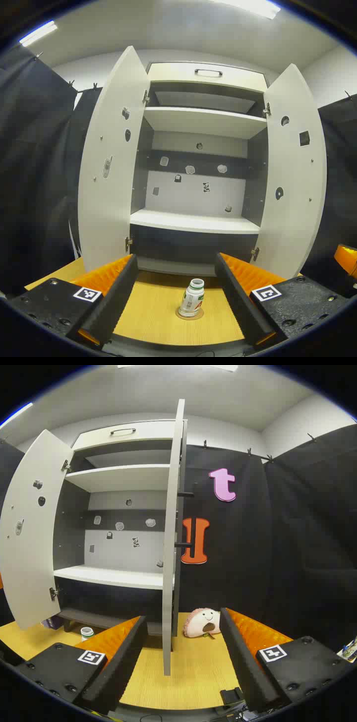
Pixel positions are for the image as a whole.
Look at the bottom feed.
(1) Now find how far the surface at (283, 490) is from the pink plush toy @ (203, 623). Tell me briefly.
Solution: Close to 110.1 centimeters.
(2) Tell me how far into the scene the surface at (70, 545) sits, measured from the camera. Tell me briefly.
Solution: Around 61.5 centimeters.
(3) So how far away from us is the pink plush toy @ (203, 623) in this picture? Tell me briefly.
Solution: Close to 64.4 centimeters.
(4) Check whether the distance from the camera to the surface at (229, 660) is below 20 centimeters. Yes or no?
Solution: no
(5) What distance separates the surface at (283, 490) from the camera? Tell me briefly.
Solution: Around 89.9 centimeters.
